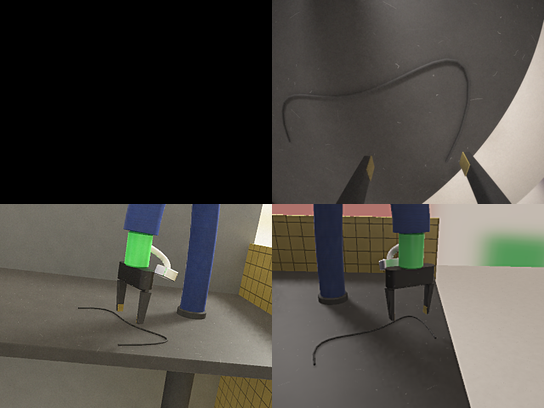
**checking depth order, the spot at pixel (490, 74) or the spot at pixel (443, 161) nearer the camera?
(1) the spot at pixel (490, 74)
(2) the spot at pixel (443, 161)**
1

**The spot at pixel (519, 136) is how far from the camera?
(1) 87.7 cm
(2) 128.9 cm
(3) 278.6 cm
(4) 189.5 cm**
2

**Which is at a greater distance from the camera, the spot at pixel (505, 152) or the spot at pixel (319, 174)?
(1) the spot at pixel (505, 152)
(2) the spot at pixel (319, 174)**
1

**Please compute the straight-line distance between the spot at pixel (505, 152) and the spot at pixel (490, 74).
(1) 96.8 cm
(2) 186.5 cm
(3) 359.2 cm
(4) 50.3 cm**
2

